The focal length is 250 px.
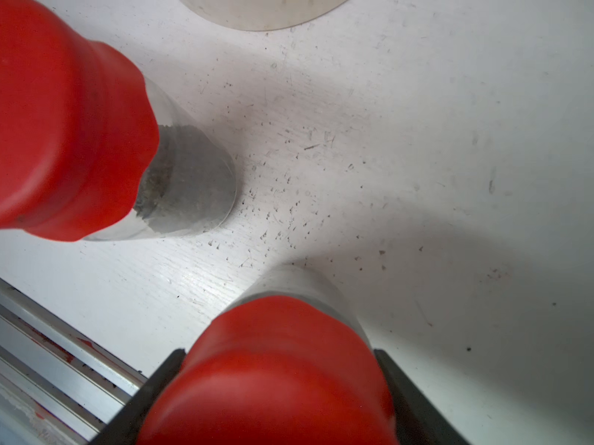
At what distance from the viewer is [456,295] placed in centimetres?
17.6

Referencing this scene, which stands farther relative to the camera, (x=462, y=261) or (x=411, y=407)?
(x=462, y=261)

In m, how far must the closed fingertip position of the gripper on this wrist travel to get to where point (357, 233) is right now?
0.11

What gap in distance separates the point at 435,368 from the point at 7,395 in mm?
346

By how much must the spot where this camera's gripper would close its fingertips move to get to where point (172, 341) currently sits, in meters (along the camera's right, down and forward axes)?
(-0.091, 0.038, 0.095)

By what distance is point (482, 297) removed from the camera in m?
0.17

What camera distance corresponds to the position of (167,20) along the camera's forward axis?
0.655ft

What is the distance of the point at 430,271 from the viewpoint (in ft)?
0.58

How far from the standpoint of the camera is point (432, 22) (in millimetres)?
183

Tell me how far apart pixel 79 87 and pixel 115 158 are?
0.062ft

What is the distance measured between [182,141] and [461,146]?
17.8cm

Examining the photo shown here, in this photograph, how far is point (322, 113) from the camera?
187 mm

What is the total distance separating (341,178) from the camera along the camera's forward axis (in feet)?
0.60

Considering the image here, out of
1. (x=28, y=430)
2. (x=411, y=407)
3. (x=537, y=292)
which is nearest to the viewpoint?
(x=411, y=407)

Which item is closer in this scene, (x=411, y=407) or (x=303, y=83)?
(x=411, y=407)

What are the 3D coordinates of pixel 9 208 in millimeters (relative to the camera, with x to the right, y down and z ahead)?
(-77, -3, 60)

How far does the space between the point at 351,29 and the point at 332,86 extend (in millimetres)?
42

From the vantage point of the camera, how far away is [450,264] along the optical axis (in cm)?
17.7

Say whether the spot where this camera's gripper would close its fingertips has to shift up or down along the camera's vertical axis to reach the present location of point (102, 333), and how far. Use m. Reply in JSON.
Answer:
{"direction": "down", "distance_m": 0.037}

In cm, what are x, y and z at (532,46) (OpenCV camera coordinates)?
(15.5, -10.9, 17.8)

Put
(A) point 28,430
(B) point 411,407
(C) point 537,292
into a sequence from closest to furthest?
(B) point 411,407
(C) point 537,292
(A) point 28,430

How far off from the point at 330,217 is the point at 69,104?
0.15 meters

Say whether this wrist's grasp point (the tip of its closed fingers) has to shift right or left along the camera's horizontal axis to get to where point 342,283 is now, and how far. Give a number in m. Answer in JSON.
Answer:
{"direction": "right", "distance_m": 0.039}

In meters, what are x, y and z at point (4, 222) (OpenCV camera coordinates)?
(-0.081, 0.000, 0.062)

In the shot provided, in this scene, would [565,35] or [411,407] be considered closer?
[411,407]

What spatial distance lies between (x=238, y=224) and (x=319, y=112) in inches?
3.89

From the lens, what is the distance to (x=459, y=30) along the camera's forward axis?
0.597 feet
